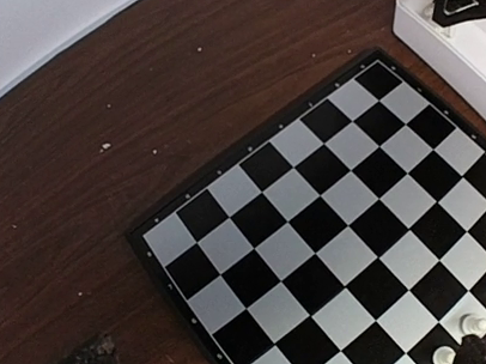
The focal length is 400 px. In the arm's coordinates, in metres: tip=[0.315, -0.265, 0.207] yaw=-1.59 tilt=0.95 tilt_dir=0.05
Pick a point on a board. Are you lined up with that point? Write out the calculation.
Board: at (355, 215)
Going straight down, the gripper lands at: (313, 362)
Gap right in the picture: about 0.034 m
Gap up in the picture: about 0.106 m
Picture right, in the arm's axes = (cos(yaw), sin(yaw)) = (cos(-1.59), sin(-1.59)) = (-0.019, -1.000)
Picture up, in the arm's axes = (-sin(yaw), cos(yaw)) = (1.000, -0.019)
Move = gap right * picture right + gap up * picture up = 0.034 * (-0.019, -1.000) + 0.106 * (1.000, -0.019) = (0.105, -0.036) m
New position = tip + move = (0.315, -0.265) + (0.105, -0.036) = (0.420, -0.301) m
Length of the move = sqrt(0.105^2 + (-0.036)^2) = 0.111 m
Lined up (within 0.02 m)? 0.111 >= 0.02, so no
